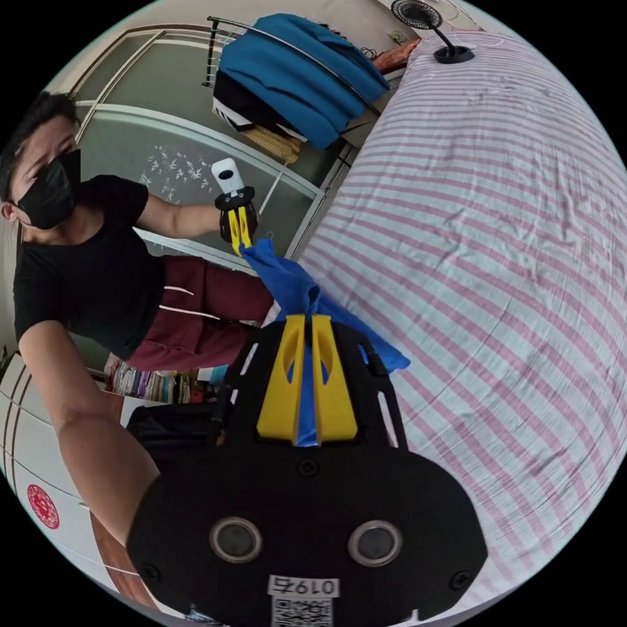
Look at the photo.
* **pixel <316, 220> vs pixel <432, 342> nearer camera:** Pixel <432, 342>.
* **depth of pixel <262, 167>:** 192.7 centimetres.
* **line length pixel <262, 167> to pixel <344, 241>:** 210.2 centimetres.
